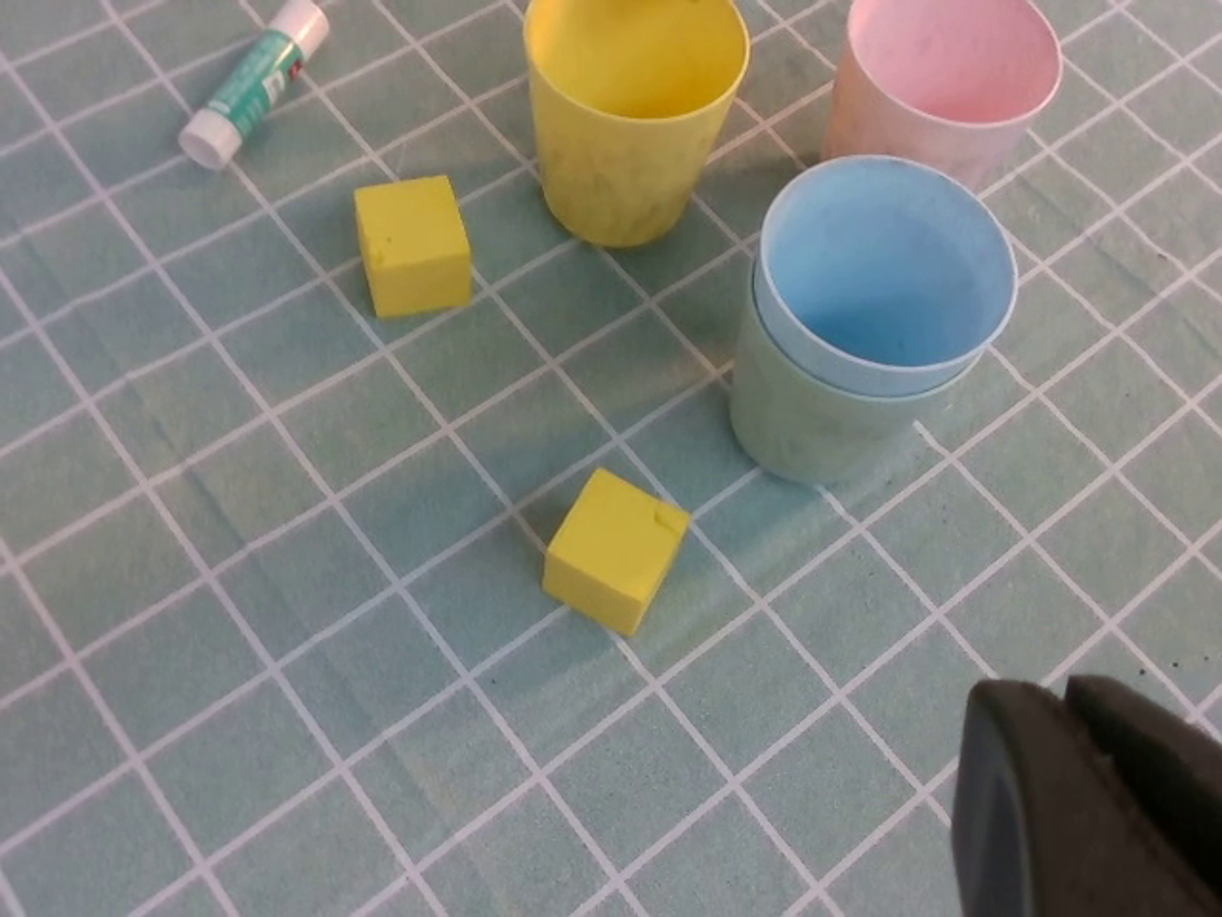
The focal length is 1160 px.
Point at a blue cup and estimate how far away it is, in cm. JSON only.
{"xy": [883, 277], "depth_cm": 39.4}
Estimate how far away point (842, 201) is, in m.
0.369
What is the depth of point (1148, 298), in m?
0.479
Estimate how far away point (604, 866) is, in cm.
36.1
